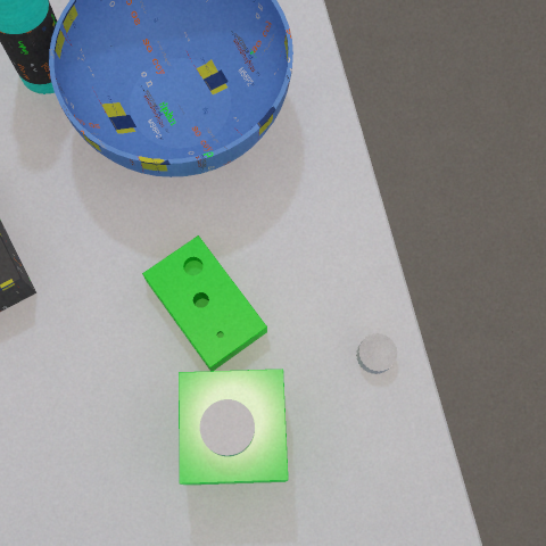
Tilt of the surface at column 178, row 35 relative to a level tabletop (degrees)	37
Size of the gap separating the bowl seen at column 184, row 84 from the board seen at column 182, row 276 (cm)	4.4
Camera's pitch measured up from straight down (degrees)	17
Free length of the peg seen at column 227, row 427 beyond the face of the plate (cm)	1.5
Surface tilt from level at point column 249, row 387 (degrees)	0
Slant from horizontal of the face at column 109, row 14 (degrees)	65
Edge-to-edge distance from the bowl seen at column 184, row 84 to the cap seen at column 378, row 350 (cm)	15.8
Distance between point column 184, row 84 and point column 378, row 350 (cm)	26.3
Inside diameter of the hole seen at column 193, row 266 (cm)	1.4
